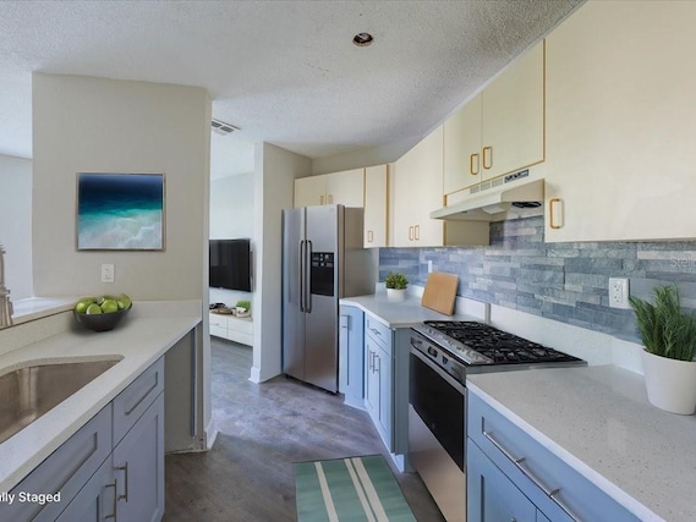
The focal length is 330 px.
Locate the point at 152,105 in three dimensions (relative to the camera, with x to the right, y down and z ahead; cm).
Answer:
(-126, -100, 207)

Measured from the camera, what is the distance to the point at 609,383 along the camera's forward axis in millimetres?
1167

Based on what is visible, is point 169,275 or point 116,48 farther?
point 169,275

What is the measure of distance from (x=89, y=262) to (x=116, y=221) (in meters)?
0.30

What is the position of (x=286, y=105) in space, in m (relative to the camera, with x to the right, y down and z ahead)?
(-0.46, -1.16, 2.42)

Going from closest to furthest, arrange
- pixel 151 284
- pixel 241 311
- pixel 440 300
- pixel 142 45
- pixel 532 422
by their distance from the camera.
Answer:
1. pixel 532 422
2. pixel 142 45
3. pixel 151 284
4. pixel 440 300
5. pixel 241 311

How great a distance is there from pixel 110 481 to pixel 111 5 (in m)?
1.89

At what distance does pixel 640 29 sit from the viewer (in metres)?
0.89

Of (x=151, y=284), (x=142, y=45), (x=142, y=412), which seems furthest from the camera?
(x=151, y=284)

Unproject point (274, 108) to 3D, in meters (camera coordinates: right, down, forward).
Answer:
(-0.56, -1.16, 2.46)

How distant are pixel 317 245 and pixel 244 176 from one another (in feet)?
7.38

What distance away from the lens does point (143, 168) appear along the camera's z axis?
206 centimetres

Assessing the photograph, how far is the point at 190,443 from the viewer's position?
215cm

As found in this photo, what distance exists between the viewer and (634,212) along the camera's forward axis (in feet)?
2.97

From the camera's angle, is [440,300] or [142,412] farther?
[440,300]

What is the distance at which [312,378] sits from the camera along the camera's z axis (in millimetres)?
3165

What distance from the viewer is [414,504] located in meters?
1.75

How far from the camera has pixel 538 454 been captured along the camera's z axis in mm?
881

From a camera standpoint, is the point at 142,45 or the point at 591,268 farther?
the point at 142,45

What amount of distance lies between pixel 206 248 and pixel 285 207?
54.9 inches

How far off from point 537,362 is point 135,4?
2313mm

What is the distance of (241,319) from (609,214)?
14.2ft

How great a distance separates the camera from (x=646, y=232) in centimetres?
88
